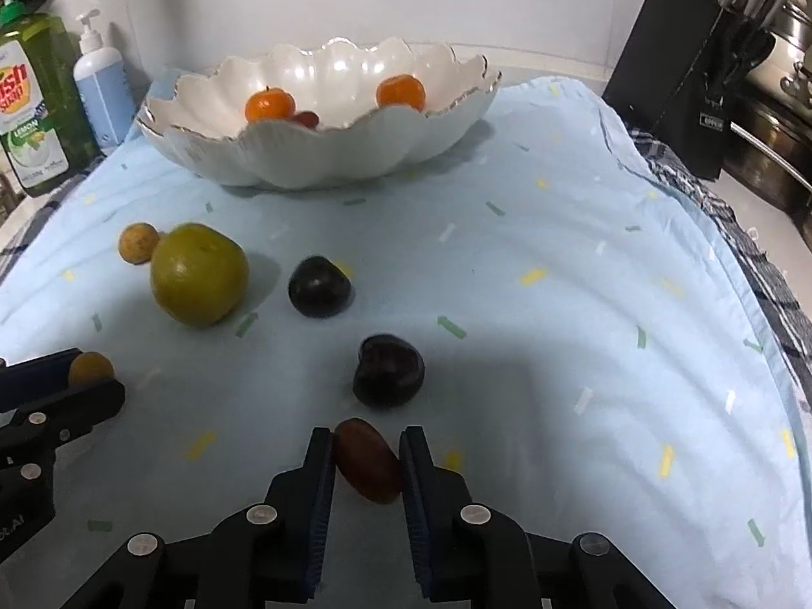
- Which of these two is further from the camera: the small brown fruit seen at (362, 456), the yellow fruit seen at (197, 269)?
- Probably the yellow fruit.
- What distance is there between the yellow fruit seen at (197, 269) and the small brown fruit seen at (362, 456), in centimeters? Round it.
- Best guess: 11 centimeters.
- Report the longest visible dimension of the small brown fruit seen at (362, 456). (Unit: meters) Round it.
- It comes to about 0.03 meters.
